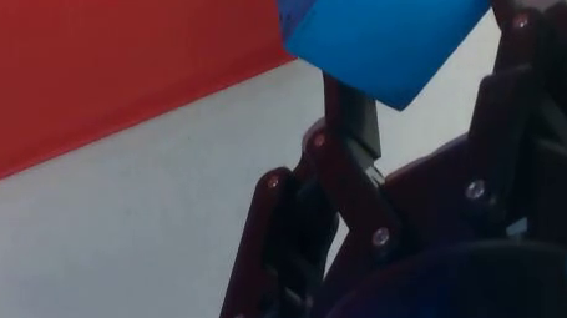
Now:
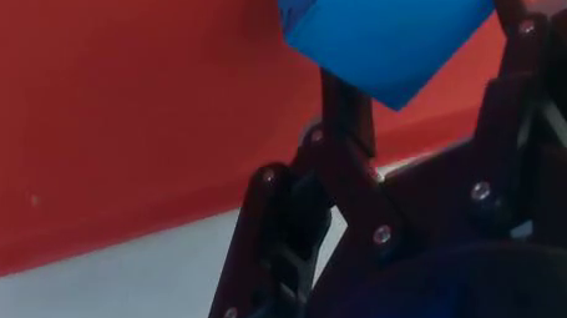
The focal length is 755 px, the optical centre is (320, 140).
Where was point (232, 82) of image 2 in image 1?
[52, 26]
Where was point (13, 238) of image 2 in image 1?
out of view
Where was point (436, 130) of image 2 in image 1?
[244, 57]
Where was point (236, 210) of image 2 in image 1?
[84, 149]
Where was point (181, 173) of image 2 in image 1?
[26, 116]
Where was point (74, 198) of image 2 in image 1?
out of view
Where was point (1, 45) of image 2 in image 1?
out of view
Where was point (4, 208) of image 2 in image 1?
out of view
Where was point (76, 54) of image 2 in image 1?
out of view
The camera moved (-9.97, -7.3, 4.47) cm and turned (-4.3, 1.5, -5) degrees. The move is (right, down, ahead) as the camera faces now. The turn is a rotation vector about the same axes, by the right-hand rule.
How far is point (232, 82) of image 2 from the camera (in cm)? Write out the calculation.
Match in image 1: (52, 26)
Lens distortion: small
Without the rotation = (52, 26) rotated by (4.3, -1.5, 5) degrees = (39, -59)
Parallax in x = 39 - 232 = -193 px
Pixels from centre = 39 - 320 = -281 px
Depth = (focal length * move right - pixels from centre * move ahead) / parallax = (755 * (-9.97) - (-281) * 4.47) / (-193) = (-7527.35 - (-1256.07)) / (-193) = -6271.28 / (-193) = 32.5 cm
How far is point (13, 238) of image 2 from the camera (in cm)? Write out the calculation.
Match in image 1: out of view, so can't triangulate
Depth ≈ 36.9 cm
